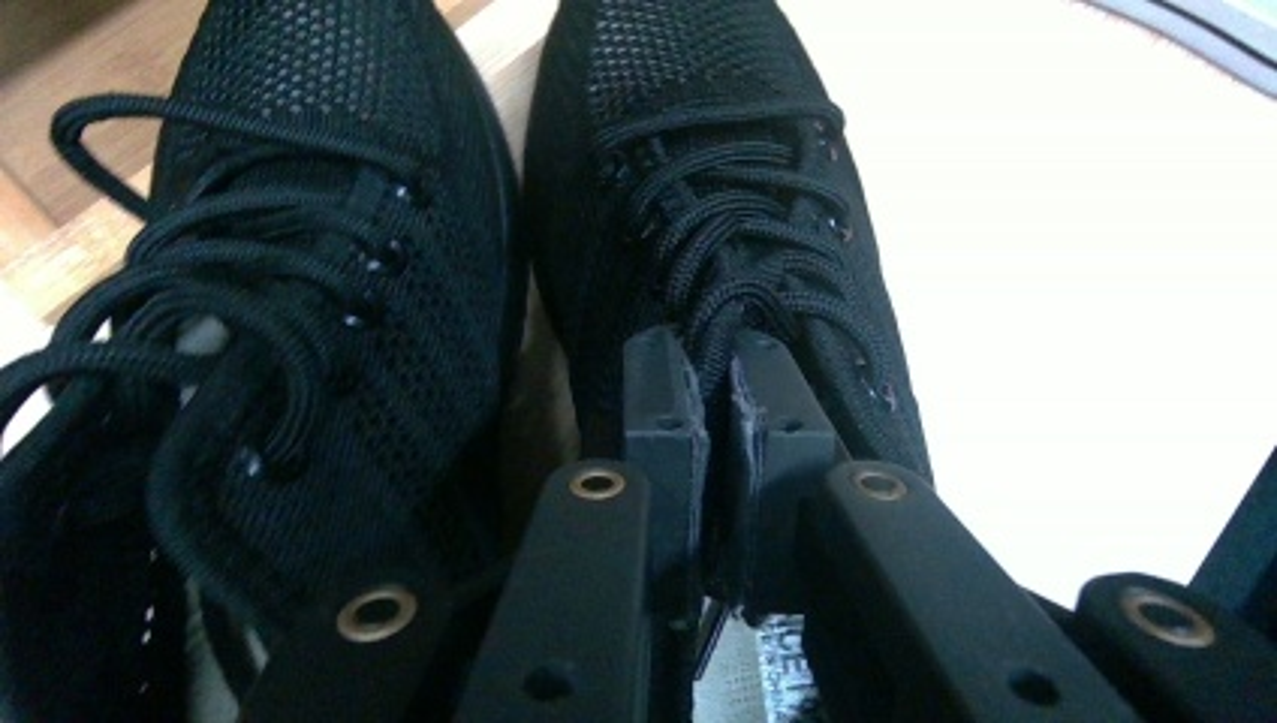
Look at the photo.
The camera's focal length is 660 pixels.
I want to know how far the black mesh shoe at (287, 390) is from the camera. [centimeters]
10.7
